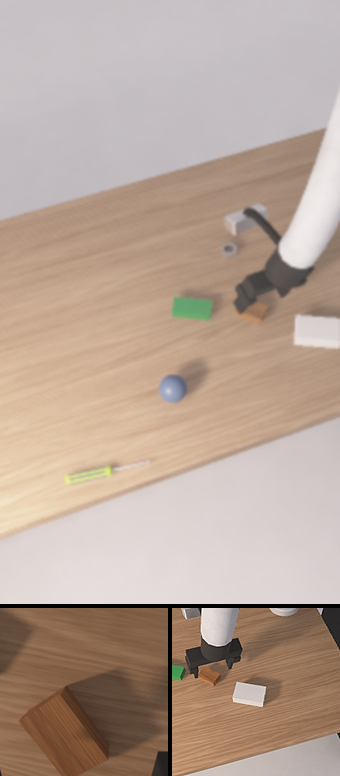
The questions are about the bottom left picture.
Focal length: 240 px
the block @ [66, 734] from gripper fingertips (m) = 0.020
